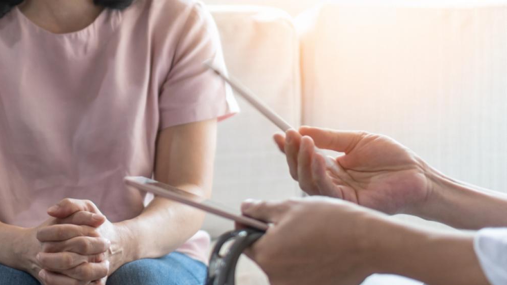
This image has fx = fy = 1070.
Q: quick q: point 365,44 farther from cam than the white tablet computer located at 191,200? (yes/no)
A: Yes
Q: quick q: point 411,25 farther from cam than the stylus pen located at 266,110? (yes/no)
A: Yes
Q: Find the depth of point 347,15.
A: Maybe 169.7 centimetres.
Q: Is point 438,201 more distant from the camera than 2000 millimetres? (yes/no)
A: No
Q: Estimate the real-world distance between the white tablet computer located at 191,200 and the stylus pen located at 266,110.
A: Roughly 20.5 centimetres in a straight line.
